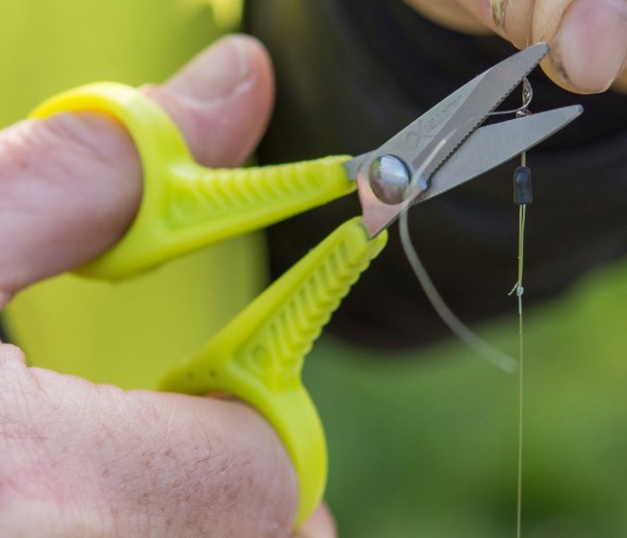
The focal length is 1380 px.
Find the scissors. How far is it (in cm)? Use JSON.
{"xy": [283, 195], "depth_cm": 28.8}
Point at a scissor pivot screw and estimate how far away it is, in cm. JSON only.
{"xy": [389, 178], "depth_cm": 27.5}
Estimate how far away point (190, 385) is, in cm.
30.1
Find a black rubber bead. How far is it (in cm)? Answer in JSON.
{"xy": [523, 186], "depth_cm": 27.0}
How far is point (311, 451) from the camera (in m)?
0.29
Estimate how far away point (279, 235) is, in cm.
41.2
